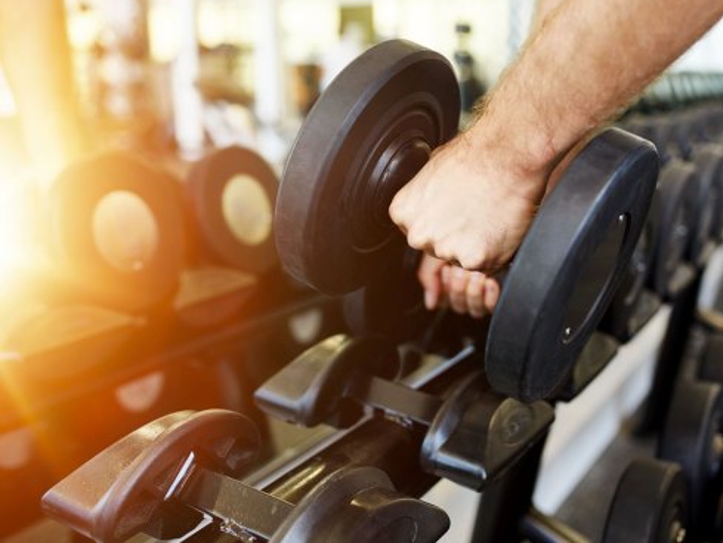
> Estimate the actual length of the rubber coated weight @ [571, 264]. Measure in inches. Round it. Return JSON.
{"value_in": 7}
